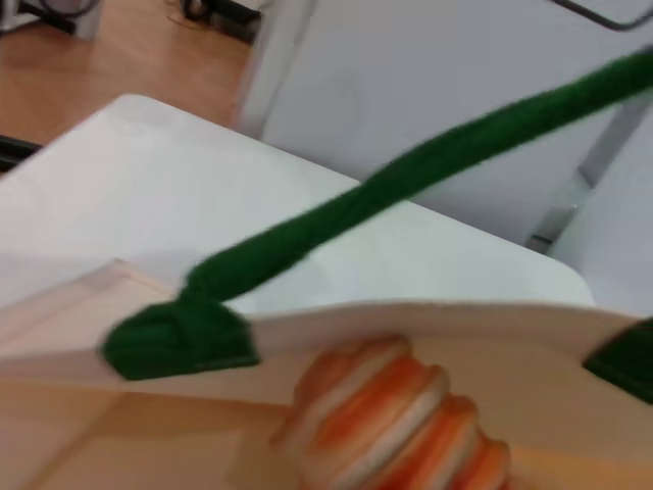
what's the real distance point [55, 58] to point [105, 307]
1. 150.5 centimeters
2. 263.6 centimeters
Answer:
2
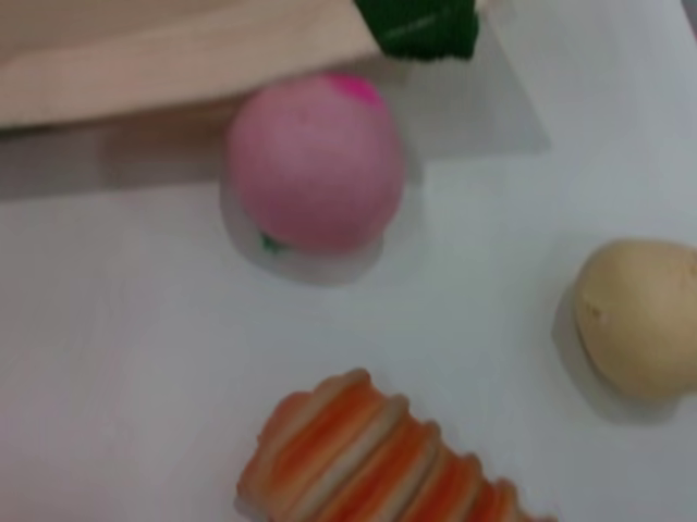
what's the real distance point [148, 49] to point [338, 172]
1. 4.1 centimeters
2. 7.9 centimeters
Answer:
2
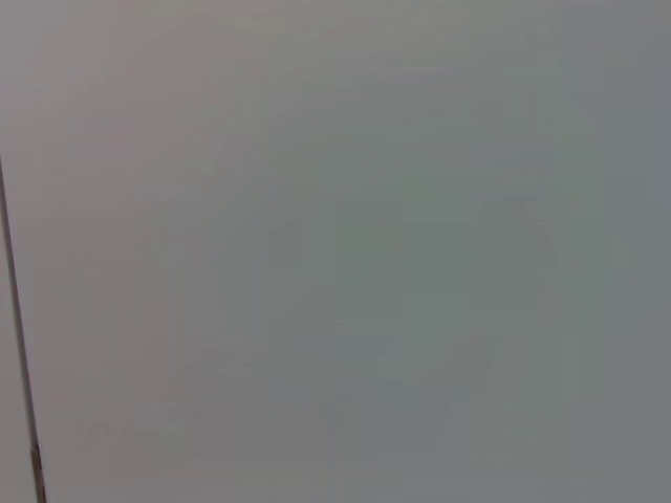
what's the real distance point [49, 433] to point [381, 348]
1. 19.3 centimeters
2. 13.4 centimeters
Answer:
1
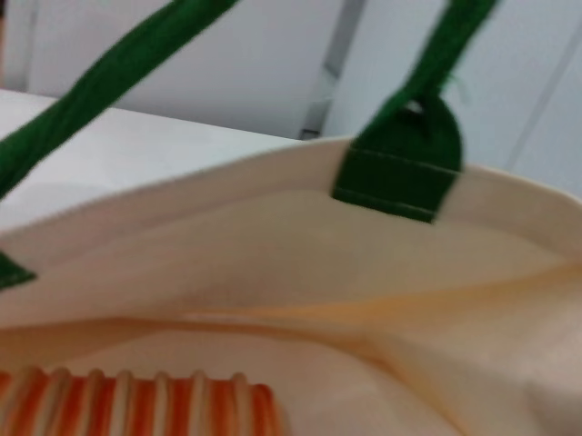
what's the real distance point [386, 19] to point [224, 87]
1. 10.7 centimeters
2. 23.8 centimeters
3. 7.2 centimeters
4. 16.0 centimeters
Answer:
2
